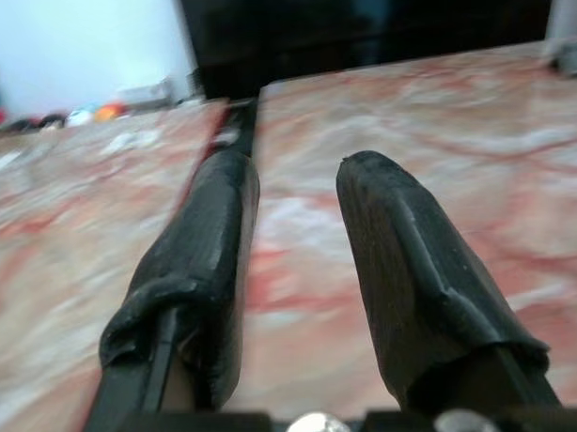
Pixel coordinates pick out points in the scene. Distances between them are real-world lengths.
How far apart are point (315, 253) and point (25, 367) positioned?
0.758 feet

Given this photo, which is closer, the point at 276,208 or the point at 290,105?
the point at 276,208

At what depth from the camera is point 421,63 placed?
87.6 cm

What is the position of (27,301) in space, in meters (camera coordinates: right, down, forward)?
(-0.239, 0.079, 0.348)

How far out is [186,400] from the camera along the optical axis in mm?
68

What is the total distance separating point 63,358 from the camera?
0.913 feet

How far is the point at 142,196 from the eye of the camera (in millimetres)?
507

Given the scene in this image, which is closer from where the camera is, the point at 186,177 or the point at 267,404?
the point at 267,404

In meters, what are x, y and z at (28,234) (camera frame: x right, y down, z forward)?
(-0.324, 0.023, 0.471)

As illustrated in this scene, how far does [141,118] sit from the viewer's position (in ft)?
2.99

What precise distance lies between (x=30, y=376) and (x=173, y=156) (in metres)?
0.41

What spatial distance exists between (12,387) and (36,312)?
0.08 metres

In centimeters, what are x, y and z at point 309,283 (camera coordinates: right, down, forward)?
(1.5, 5.0, 28.2)

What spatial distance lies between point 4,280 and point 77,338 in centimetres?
16.0

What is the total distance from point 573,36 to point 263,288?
975mm

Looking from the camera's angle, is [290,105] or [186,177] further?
[290,105]

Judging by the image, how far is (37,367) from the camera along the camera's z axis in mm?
276

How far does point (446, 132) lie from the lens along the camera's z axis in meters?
0.46

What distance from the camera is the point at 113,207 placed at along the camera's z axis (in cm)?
49.4

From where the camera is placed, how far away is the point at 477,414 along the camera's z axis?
2.63 inches

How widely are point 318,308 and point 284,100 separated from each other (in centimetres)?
60.9

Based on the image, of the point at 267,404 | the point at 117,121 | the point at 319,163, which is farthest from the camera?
the point at 117,121

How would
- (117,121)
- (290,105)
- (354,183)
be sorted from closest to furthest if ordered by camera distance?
(354,183) < (290,105) < (117,121)
